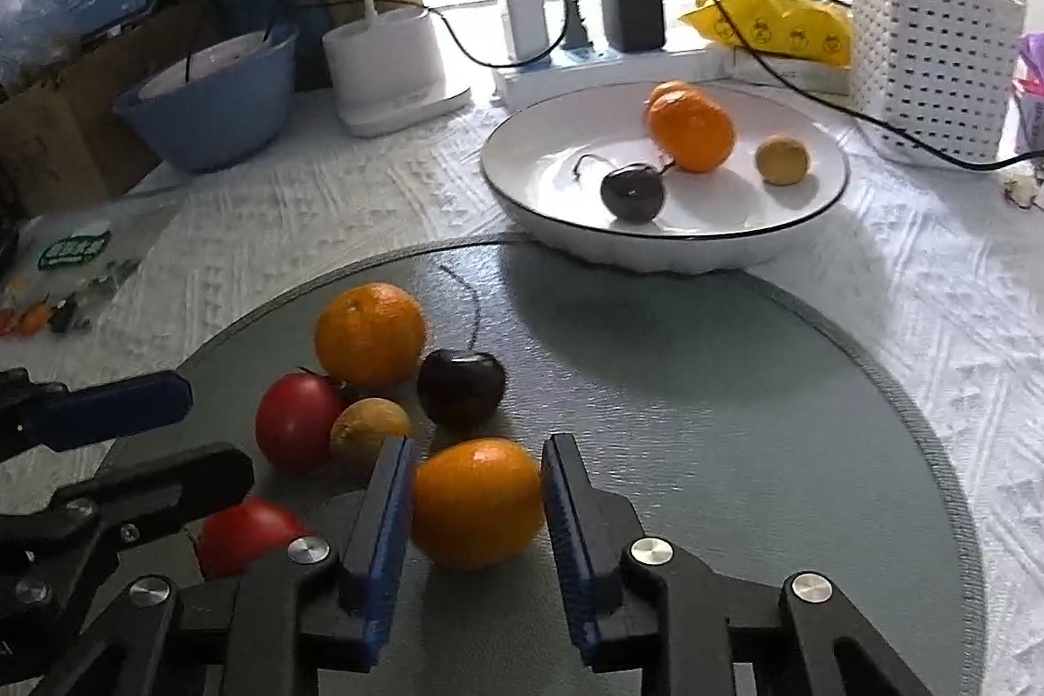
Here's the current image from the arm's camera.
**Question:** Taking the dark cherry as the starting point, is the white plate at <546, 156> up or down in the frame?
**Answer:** up

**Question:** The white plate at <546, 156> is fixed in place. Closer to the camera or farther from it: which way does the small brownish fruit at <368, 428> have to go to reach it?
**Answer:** farther

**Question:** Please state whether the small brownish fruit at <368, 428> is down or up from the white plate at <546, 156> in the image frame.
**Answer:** down

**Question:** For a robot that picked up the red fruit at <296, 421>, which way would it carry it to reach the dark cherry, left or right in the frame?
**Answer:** right

